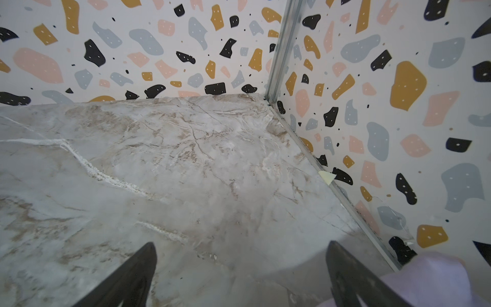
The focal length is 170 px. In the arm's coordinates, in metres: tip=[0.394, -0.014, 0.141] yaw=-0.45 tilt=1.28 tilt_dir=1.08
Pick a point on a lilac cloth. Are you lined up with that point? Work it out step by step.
Lilac cloth: at (430, 283)
Where the gripper would land if lowered vertically: (224, 295)
Gap right in the image ≈ 0.174 m
Gap up in the image ≈ -0.001 m
Image right, in the arm's axes = (cos(yaw), sin(yaw)) = (cos(-0.45), sin(-0.45)) = (0.900, -0.435)
Image up, in the arm's axes = (-sin(yaw), cos(yaw)) = (0.435, 0.900)
Move = gap right × image right + gap up × image up = 0.174 × (0.900, -0.435) + (-0.001) × (0.435, 0.900) = (0.156, -0.077) m
New position = tip + move = (0.394, -0.014) + (0.156, -0.077) = (0.550, -0.091) m
Distance to move = √(0.156² + (-0.077)²) = 0.174 m
Lined up (within 0.02 m)? 0.174 ≥ 0.02, so no
